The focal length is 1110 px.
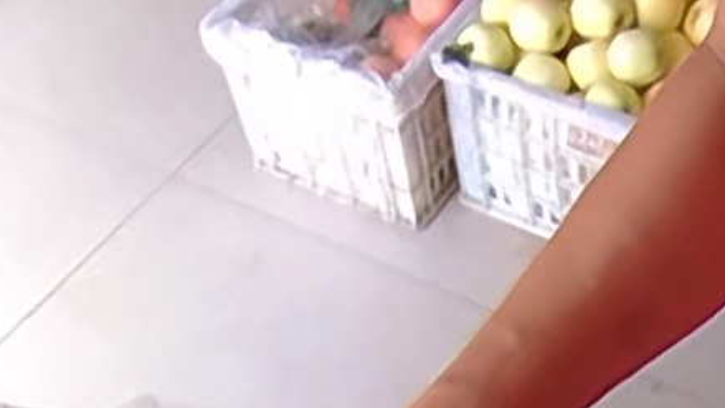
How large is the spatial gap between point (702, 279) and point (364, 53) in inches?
47.99

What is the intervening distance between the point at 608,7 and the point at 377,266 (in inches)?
21.09

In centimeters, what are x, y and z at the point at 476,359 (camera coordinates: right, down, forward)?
(4.2, 5.7, 41.1)

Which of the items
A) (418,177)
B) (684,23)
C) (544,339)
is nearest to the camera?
(544,339)

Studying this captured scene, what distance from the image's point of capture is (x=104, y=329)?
1.60 meters

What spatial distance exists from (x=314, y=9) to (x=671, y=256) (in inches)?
57.98

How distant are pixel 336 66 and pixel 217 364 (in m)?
0.45

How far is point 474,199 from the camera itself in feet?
5.75

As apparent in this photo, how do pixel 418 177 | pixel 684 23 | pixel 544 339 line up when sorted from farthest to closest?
pixel 418 177, pixel 684 23, pixel 544 339

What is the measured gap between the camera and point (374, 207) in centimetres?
175.0

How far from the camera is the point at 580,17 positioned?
59.66 inches

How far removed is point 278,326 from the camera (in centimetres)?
163.8

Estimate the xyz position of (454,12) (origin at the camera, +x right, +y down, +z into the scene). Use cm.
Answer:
(13.8, -28.7, 164.1)

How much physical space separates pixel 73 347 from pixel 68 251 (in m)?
1.15

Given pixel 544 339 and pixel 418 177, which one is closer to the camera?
pixel 544 339

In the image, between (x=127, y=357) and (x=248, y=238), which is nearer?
(x=127, y=357)

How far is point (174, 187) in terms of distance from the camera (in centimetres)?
181.9

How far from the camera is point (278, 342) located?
161.8cm

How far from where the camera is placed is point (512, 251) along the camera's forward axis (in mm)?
1741

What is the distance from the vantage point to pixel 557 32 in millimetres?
1529

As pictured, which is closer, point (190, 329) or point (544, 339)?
point (544, 339)

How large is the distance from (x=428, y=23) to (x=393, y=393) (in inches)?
21.76

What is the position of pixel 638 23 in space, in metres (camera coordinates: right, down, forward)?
(0.381, -0.249, 1.498)
